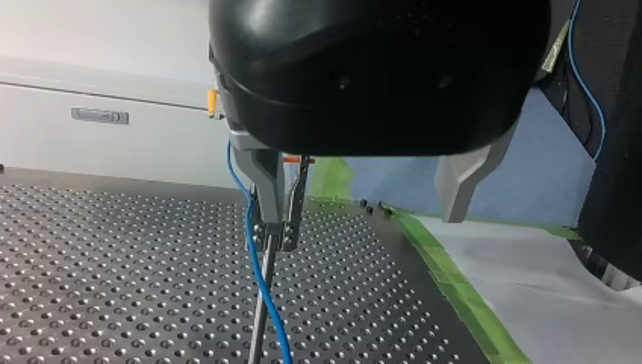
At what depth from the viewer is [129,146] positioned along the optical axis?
1063 mm

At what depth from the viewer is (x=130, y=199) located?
57.8 cm

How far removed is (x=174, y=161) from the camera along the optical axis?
1092mm

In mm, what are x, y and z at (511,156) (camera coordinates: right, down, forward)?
(397, -85, 992)

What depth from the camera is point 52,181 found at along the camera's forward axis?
592mm

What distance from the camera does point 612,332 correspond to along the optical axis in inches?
19.41

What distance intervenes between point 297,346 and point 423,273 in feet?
0.674

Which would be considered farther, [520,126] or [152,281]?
[520,126]

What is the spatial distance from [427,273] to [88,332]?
343 millimetres

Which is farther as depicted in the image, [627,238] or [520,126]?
[520,126]

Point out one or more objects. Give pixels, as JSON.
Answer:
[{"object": "clip-topped post", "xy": [282, 228]}, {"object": "cable", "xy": [265, 291]}]

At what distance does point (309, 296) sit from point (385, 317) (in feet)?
0.238

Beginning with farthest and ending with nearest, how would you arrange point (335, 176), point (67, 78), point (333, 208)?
point (67, 78) > point (335, 176) > point (333, 208)

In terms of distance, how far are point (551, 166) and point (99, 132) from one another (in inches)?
39.12

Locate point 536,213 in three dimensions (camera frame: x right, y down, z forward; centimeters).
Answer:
(40.3, 3.2, 88.4)

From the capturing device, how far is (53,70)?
3.597 feet

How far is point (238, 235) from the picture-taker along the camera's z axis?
0.533 metres

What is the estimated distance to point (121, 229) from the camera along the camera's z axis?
0.501 m
